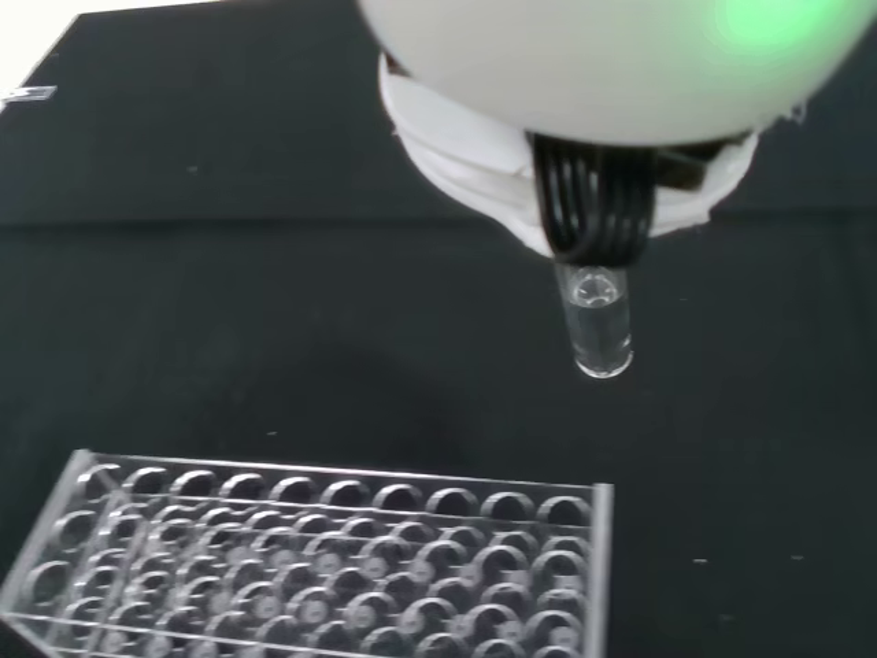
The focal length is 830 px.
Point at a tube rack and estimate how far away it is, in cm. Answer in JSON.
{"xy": [315, 562], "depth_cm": 41.3}
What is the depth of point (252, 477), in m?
0.406
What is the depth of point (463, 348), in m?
0.508
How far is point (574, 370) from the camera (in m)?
0.484
